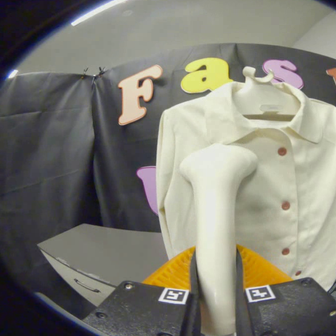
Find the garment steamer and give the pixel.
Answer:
(215, 212)

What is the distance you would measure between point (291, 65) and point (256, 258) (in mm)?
872

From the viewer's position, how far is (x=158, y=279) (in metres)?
0.078

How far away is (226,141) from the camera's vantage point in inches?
9.13

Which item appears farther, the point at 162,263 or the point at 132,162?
the point at 132,162

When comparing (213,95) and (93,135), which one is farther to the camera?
(93,135)

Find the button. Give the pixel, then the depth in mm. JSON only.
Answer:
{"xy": [282, 152], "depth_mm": 199}

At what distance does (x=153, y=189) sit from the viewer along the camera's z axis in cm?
74.9

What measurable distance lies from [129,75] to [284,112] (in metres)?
0.815

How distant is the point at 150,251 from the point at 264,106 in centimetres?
47.8

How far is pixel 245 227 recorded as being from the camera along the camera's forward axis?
8.66 inches

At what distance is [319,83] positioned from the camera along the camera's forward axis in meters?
0.400

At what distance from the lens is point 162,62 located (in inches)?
26.50

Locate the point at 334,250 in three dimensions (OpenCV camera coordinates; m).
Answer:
(0.304, 0.187, 0.149)

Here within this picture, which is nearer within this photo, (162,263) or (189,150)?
(189,150)

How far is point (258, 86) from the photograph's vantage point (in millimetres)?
240

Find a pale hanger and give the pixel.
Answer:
(263,88)

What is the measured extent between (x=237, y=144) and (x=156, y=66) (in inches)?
28.77

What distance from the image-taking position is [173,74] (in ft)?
2.154

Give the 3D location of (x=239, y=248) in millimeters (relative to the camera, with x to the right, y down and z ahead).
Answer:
(54, 76, 109)
